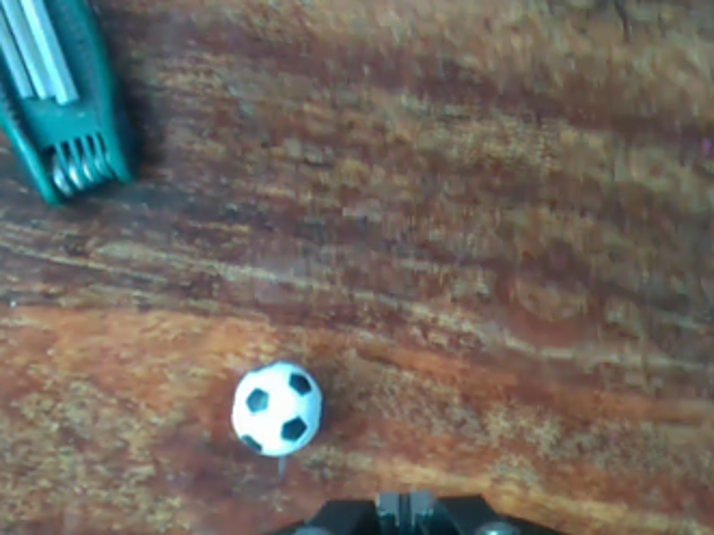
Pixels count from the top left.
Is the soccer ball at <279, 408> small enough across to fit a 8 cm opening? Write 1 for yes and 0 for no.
1
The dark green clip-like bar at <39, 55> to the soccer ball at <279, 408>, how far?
~16 cm
